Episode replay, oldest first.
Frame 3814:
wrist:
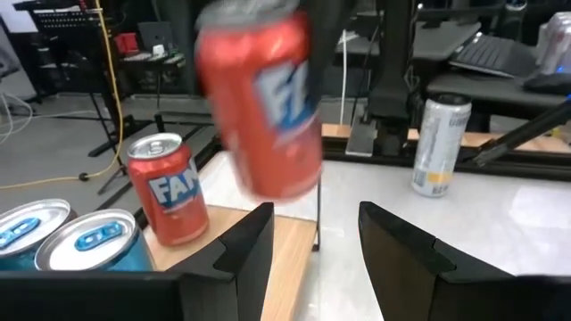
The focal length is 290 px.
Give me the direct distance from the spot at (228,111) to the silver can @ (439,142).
Roughly 13.6in.
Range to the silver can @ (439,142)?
Roughly 15.8in.
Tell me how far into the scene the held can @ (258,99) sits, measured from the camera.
Roughly 5.8in.
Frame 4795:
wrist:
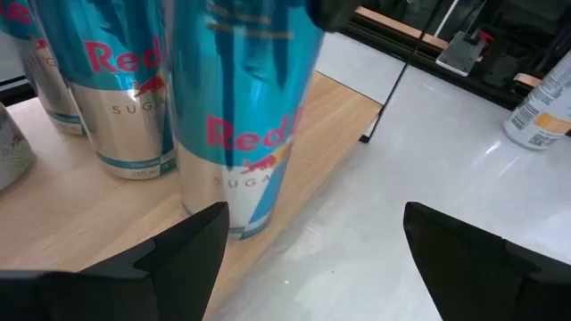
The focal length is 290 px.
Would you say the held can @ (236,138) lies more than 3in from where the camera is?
Yep.
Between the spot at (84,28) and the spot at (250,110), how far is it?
Roughly 2.7in.
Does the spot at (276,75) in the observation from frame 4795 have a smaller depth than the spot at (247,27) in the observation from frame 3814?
Yep.
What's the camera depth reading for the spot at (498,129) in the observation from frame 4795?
Roughly 14.2in.
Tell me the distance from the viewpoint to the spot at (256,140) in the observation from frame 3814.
Roughly 6.2in.
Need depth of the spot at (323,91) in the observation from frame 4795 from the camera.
Roughly 10.5in.
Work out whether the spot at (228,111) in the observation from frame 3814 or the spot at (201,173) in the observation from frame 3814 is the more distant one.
The spot at (201,173) in the observation from frame 3814.
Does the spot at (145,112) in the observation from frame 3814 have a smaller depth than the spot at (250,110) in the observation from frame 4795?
Nope.
